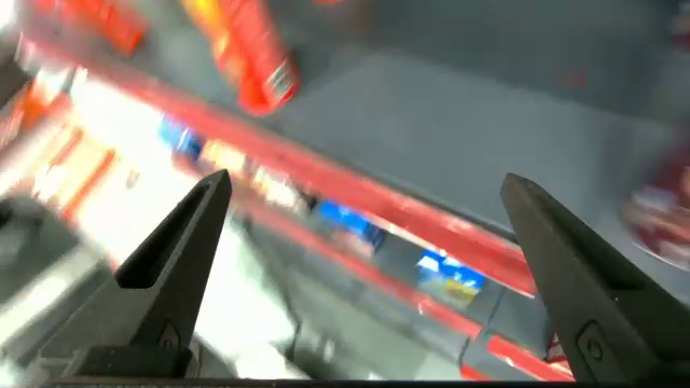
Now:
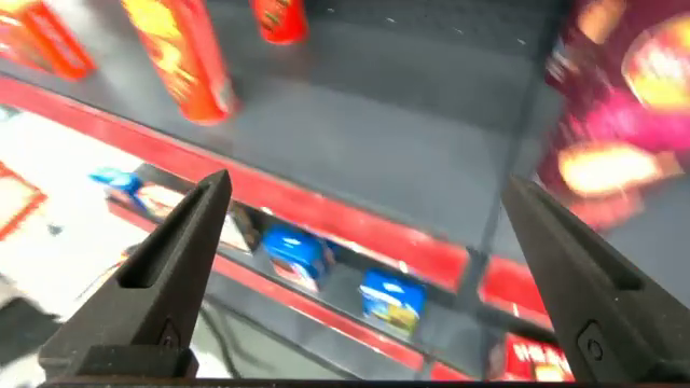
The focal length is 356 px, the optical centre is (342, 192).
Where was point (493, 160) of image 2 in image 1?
[593, 149]
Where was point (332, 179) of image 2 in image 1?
[395, 168]
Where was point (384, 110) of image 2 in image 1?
[459, 81]
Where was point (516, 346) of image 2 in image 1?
hidden
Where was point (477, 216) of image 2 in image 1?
hidden
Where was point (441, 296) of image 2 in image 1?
hidden
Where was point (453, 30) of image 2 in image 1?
out of view
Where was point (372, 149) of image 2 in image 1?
[442, 131]
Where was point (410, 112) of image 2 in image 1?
[490, 84]
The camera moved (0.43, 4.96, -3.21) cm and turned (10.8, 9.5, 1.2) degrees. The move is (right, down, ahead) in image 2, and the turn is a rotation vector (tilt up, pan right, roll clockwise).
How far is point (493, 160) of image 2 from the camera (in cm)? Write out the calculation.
Same point in image 1: (593, 149)
Lens distortion: small
Without the rotation = (593, 149) rotated by (-10.8, -9.5, -1.2) degrees = (512, 213)
Disparity in y = 213 - 160 = 53 px
Pixels from centre = 213 - 192 = 21 px
Depth = (focal length * move down - pixels from centre * move ahead) / disparity = (356 * 4.96 - 21 * (-3.21)) / 53 = (1765.76 - (-67.41)) / 53 = 1833.17 / 53 = 34.6 cm
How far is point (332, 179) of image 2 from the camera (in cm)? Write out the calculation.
Same point in image 1: (395, 168)
Lens distortion: small
Without the rotation = (395, 168) rotated by (-10.8, -9.5, -1.2) degrees = (336, 235)
Disparity in y = 235 - 179 = 56 px
Pixels from centre = 235 - 192 = 43 px
Depth = (focal length * move down - pixels from centre * move ahead) / disparity = (356 * 4.96 - 43 * (-3.21)) / 56 = (1765.76 - (-138.03)) / 56 = 1903.79 / 56 = 34.0 cm
